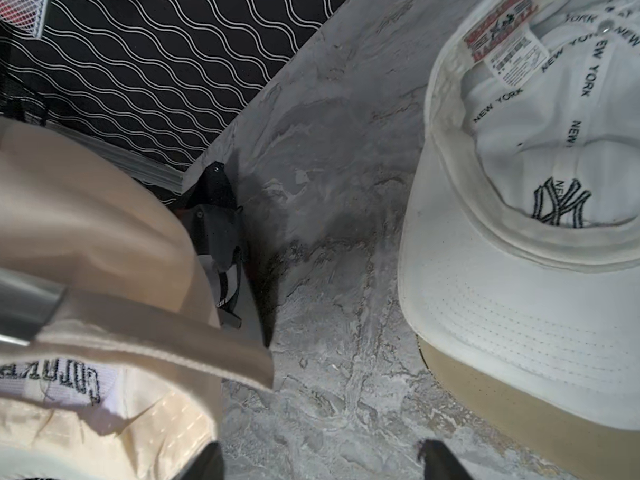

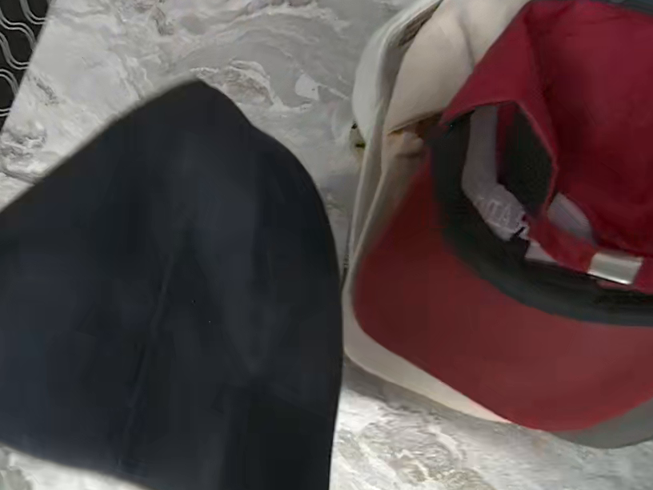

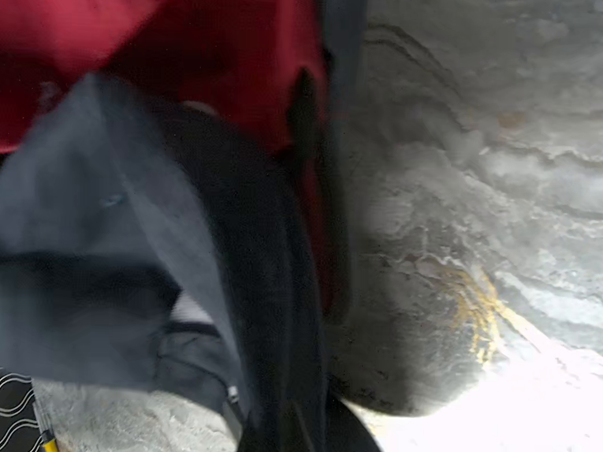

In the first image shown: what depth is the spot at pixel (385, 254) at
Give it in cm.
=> The depth is 35.9 centimetres.
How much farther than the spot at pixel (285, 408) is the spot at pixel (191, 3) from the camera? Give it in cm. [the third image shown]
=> About 8.0 centimetres.
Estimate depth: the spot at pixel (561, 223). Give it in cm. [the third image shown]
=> The spot at pixel (561, 223) sits about 16.8 centimetres away.
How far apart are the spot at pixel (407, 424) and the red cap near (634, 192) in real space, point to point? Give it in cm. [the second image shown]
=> Estimated: 19.7 centimetres.
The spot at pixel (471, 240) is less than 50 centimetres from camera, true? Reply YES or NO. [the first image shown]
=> YES
